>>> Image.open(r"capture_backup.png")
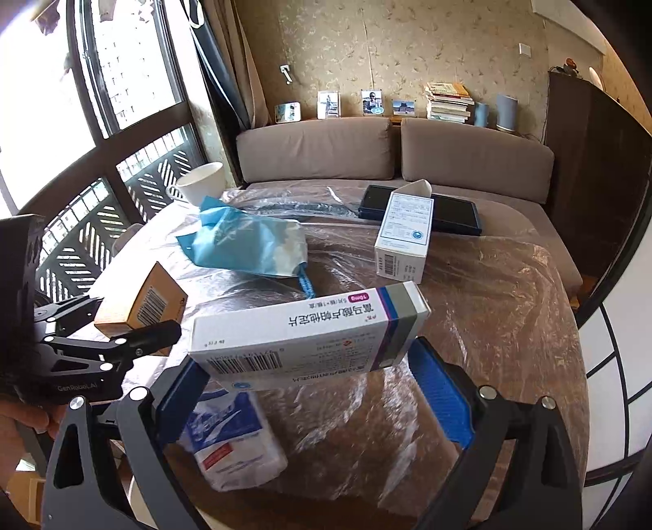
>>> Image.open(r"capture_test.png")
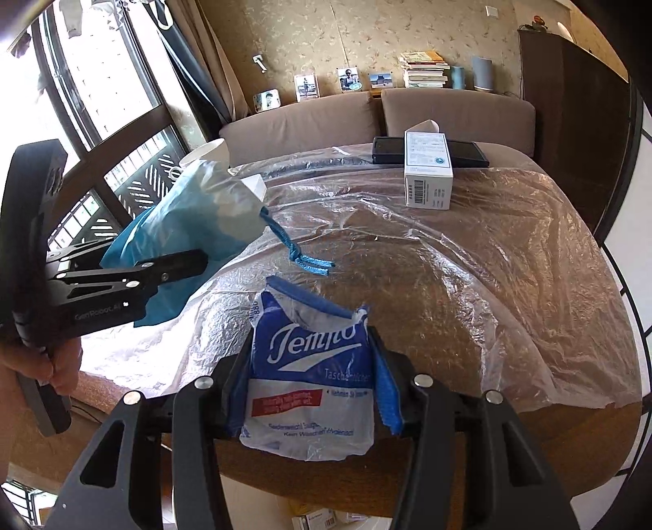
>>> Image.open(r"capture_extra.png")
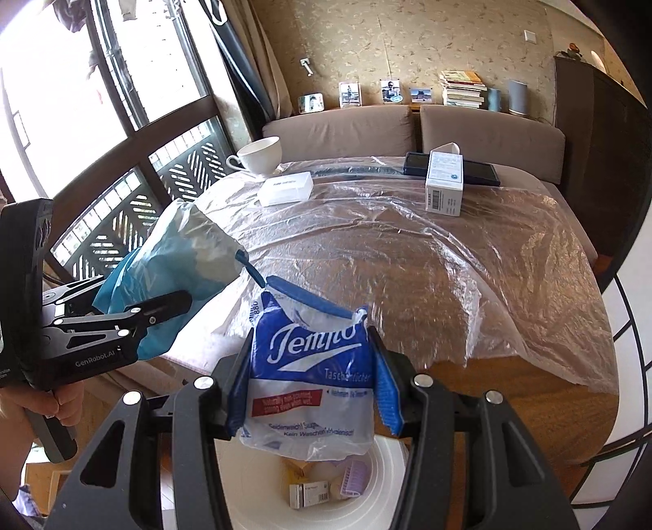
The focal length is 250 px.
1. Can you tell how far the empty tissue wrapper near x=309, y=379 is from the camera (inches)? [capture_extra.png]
3.6
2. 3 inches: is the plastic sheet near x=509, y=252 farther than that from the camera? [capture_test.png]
yes
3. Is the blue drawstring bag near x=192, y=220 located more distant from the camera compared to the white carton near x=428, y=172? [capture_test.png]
no
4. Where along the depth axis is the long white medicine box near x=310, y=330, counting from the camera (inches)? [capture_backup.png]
3.5
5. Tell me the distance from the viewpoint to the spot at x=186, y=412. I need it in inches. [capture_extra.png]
2.3
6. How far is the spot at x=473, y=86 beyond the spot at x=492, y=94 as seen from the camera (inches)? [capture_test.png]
5.4
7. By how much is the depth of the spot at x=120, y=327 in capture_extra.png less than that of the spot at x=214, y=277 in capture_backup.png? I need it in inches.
6.6
